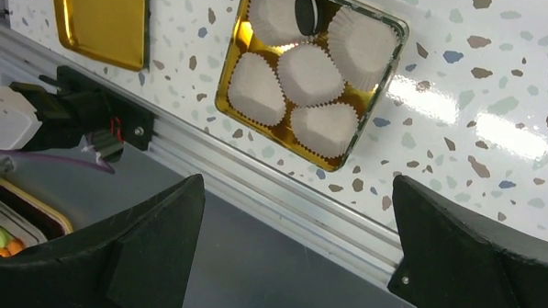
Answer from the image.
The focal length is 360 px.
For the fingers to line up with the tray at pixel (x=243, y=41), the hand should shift 6.5 centimetres left.
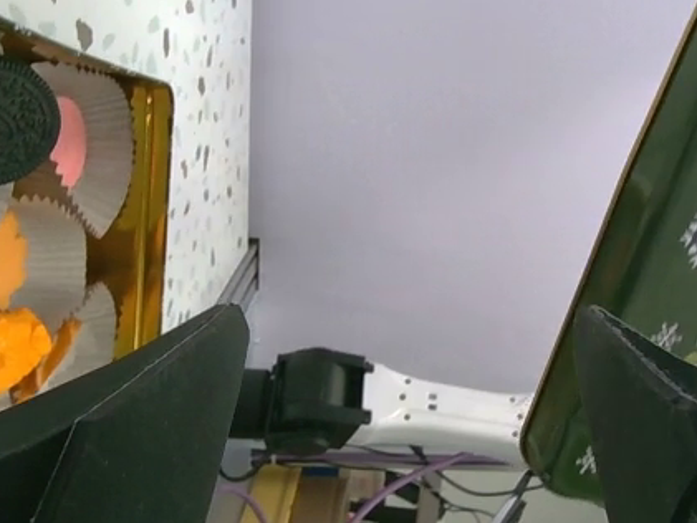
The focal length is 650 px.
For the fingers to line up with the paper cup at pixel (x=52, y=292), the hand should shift 15.4 centimetres left.
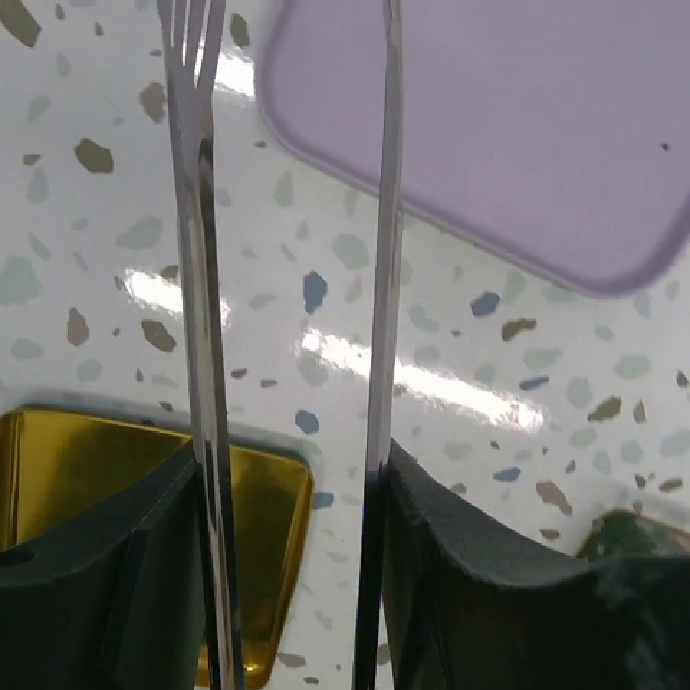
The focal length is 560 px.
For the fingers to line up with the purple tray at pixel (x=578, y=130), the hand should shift 12.8 centimetres right.
